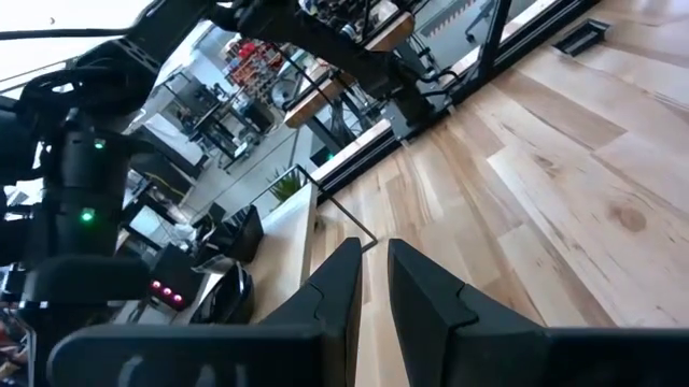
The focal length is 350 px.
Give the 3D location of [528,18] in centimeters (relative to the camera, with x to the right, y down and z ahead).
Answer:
(36.1, -35.5, 68.8)

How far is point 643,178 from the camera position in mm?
335

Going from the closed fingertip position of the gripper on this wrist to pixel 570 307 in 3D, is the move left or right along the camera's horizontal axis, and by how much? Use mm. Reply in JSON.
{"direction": "right", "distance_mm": 184}

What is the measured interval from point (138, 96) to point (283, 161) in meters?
3.734

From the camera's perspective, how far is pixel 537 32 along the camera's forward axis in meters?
0.635

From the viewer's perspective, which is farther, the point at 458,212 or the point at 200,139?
the point at 200,139

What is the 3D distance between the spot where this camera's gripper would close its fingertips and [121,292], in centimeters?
20.0

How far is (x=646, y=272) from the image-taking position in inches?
11.02

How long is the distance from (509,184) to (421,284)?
422mm

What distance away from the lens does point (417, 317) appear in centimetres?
7.8

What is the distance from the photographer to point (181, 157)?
4721 mm

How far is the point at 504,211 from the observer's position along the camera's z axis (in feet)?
1.392

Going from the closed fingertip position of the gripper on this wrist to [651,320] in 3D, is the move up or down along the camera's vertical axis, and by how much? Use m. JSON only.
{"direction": "down", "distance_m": 0.074}

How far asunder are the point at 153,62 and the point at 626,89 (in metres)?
0.541

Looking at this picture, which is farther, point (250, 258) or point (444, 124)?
point (444, 124)

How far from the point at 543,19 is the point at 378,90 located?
1.135 feet

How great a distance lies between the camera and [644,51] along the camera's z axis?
449mm

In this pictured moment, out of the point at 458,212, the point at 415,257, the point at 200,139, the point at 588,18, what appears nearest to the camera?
the point at 415,257

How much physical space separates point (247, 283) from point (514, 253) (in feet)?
0.929

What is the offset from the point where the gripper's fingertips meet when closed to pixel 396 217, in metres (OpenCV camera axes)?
(0.071, 0.015, 0.458)

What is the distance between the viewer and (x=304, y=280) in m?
0.341

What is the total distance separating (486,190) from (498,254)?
112mm

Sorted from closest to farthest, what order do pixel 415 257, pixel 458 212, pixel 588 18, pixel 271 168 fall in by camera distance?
pixel 415 257
pixel 458 212
pixel 588 18
pixel 271 168

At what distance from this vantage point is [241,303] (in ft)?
1.090

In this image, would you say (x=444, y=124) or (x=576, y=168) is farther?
(x=444, y=124)

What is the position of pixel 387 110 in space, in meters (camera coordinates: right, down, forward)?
(0.094, -0.203, 0.817)

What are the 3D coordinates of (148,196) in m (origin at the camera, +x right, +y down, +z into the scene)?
(-2.415, -0.004, 4.211)
